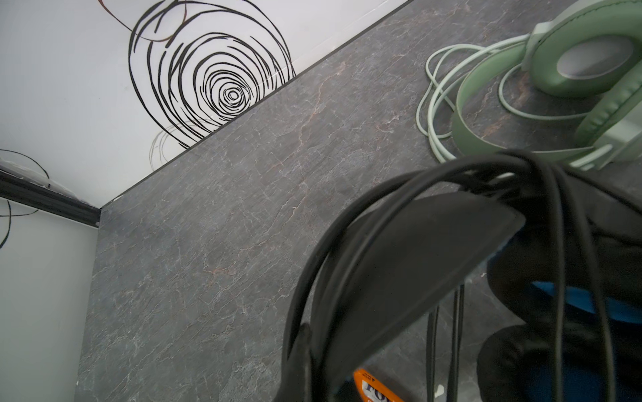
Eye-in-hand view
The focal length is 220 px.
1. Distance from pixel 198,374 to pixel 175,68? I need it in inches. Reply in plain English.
The distance separating pixel 175,68 and pixel 198,374 is roughly 19 inches.
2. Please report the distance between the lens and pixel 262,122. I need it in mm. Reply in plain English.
Looking through the camera, pixel 262,122 is about 453 millimeters away.
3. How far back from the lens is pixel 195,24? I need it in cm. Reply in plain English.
Seen from the camera, pixel 195,24 lies at a depth of 39 centimeters.
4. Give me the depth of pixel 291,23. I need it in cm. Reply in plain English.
Pixel 291,23 sits 44 centimeters from the camera.
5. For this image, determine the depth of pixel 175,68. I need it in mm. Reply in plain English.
The z-distance from the camera to pixel 175,68 is 427 millimeters.
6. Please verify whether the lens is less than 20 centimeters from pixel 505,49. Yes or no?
no
